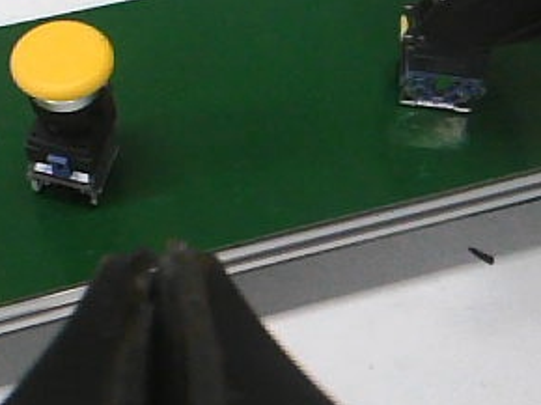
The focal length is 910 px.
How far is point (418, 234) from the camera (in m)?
0.45
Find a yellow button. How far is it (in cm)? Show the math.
Pixel: (62, 60)
Endpoints: (10, 60), (112, 60)
Apparent span = 112 - 10 = 102 px
True span ≈ 3.6 cm
Depth = focal length × true span / apparent span = 910 × 3.6 / 102 = 32.1 cm
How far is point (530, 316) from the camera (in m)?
0.43
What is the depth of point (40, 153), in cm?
35.4
